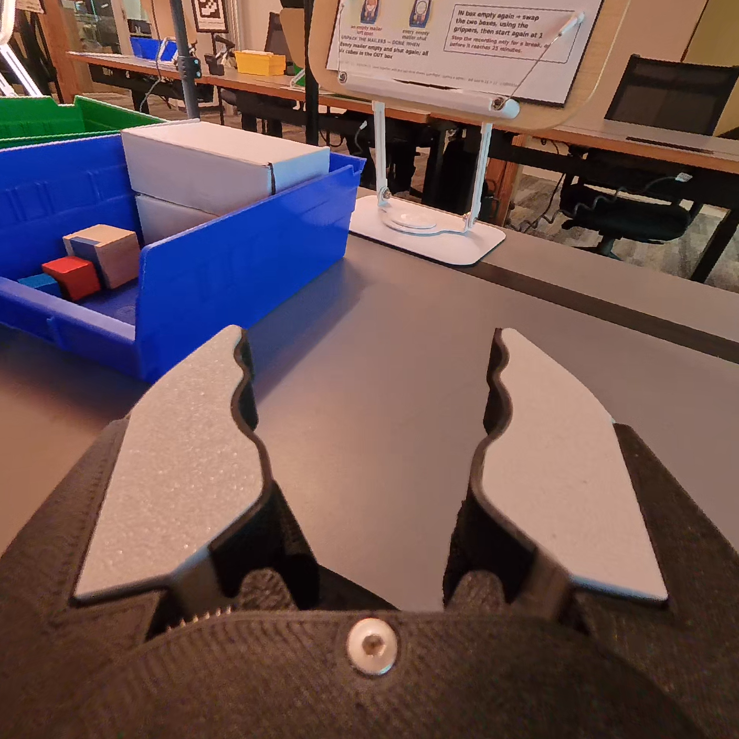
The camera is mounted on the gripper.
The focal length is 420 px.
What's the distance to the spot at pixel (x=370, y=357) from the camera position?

around 32.7 cm

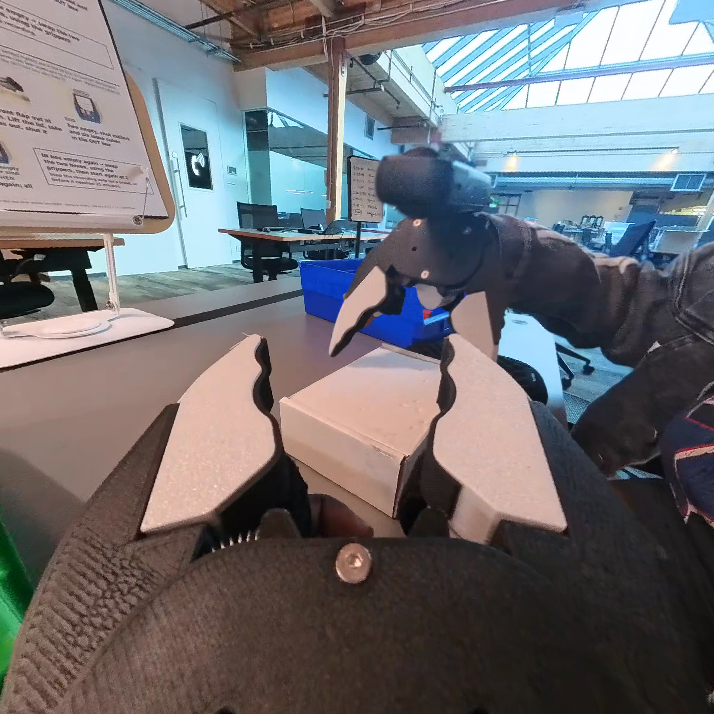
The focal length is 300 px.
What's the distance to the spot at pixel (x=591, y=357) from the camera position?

around 242.9 cm

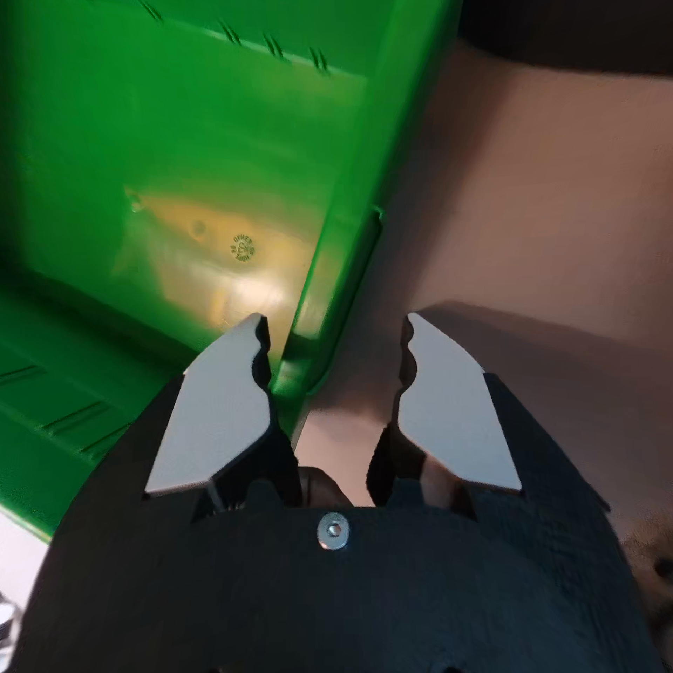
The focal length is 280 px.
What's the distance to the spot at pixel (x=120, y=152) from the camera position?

around 16.9 cm

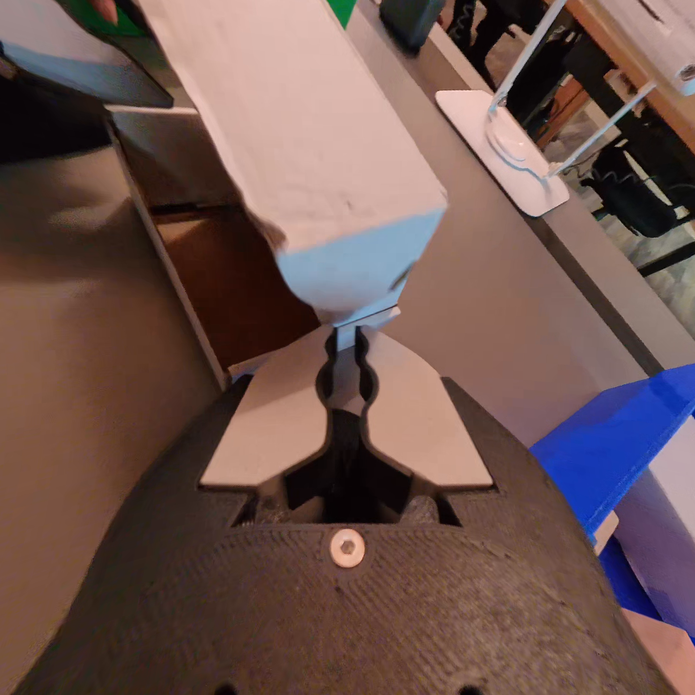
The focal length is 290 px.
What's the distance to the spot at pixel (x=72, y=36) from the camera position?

around 11.6 cm

